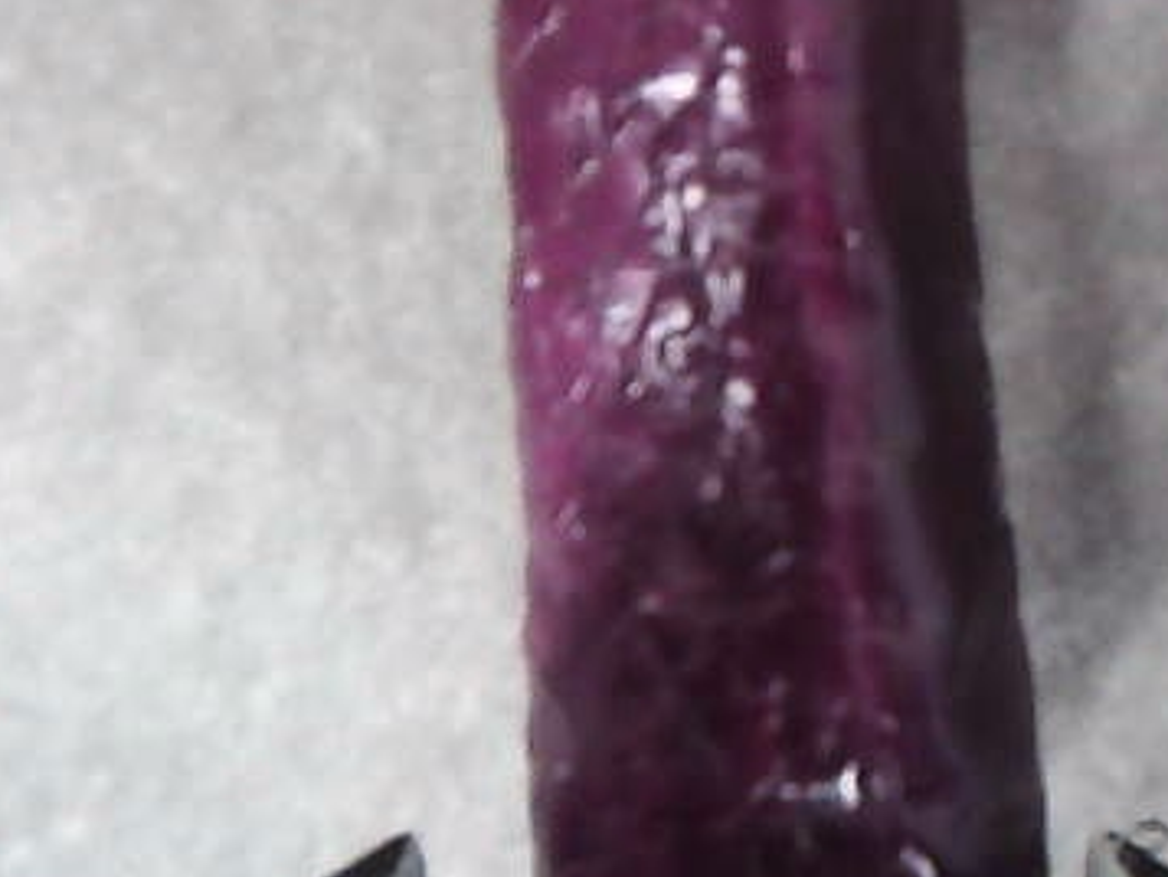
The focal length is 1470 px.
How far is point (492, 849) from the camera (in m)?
0.17
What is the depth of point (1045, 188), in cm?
13.7
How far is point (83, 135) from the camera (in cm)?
15.5
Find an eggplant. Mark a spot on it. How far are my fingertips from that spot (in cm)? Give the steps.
Where the fingertips would meet: at (768, 872), depth ≈ 13.4 cm
Eggplant: at (790, 770), depth ≈ 11.8 cm
Forward = object depth - fingertip depth = 11.8 - 13.4 = -1.6 cm
Right of the fingertips ≈ 0.2 cm
Down from the fingertips ≈ -1.1 cm
Total distance = √(forward² + right² + down²) = √((-1.6)² + 0.2² + (-1.1)²) = 2.0 cm
